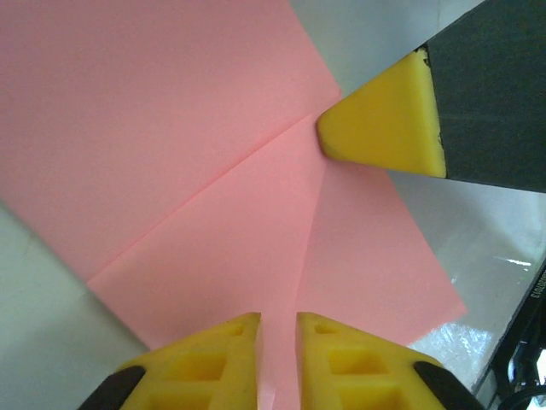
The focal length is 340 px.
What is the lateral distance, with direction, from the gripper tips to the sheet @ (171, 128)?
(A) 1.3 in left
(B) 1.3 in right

A

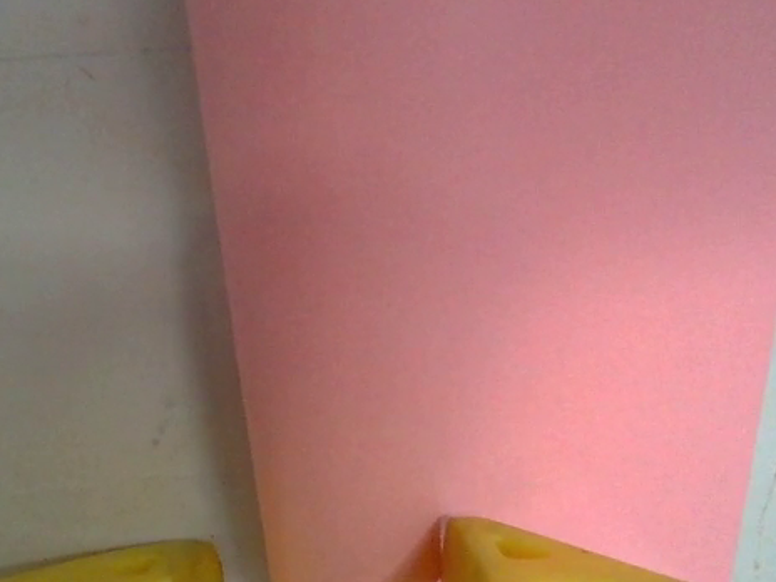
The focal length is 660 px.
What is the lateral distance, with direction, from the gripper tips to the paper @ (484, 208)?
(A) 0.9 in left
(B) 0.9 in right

B

